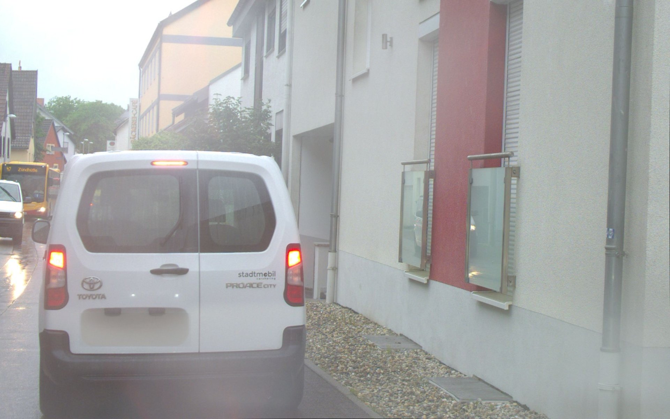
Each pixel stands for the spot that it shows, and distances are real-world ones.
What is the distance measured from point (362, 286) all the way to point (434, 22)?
4.51m

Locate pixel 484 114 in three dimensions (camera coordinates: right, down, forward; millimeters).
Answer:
(1271, -753, 10021)

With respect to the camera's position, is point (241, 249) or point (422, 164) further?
point (422, 164)

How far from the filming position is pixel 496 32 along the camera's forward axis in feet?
32.3

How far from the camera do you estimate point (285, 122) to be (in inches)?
1001

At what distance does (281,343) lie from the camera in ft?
25.4

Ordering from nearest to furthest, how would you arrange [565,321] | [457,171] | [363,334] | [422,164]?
[565,321] → [457,171] → [422,164] → [363,334]

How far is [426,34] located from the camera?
12.4m

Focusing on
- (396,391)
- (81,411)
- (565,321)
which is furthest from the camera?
(396,391)

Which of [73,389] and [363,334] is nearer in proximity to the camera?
[73,389]

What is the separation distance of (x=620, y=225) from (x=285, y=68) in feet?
62.9

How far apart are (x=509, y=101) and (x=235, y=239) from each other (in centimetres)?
312

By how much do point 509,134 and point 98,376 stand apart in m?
4.09

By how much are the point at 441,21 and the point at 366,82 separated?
4158 mm

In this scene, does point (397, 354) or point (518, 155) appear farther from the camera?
point (397, 354)

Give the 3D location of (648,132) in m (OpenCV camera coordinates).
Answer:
(1.78, -0.41, 6.74)

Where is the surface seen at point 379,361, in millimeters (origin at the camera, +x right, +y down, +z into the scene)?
(441, 1455, 11201)

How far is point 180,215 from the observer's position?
7655 mm

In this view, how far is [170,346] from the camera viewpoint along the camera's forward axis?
299 inches

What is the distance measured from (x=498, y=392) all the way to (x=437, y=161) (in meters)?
3.65

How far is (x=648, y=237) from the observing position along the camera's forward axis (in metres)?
6.70

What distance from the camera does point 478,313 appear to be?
10078 mm

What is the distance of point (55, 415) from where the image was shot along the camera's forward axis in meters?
7.43
